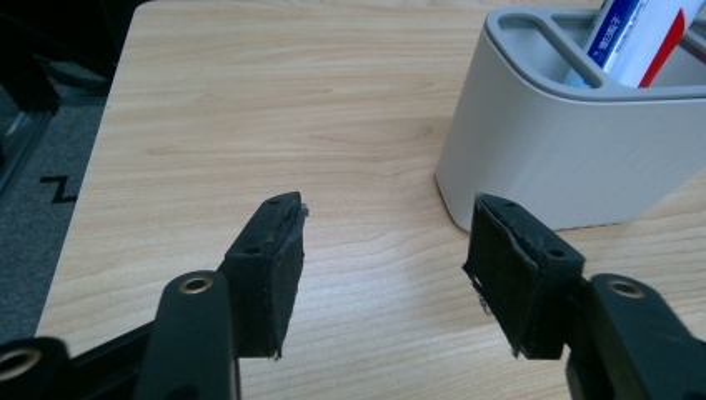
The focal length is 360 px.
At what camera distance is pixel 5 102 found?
110.4 centimetres

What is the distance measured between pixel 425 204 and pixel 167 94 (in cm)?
22.6

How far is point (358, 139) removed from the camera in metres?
0.284

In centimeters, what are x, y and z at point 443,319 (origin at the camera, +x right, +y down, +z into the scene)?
(5.0, 6.6, 20.1)

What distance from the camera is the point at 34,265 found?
0.817m

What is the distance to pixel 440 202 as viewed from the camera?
0.252 m

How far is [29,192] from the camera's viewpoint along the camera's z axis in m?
0.941

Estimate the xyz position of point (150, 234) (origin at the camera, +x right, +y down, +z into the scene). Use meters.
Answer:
(-0.122, 0.020, 0.216)

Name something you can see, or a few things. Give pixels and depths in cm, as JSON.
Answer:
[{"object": "tube", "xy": [636, 39], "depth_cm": 18.1}, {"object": "holder", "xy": [566, 142], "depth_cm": 16.4}]

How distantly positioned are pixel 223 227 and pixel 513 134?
0.561ft

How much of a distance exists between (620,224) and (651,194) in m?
0.040

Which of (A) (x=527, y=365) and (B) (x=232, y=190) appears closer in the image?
(A) (x=527, y=365)

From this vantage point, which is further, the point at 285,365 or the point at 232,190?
the point at 232,190

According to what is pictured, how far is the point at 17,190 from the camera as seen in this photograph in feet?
3.080

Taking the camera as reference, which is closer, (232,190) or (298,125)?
(232,190)

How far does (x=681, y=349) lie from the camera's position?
52mm

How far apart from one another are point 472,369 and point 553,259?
140 millimetres

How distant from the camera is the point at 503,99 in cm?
16.5
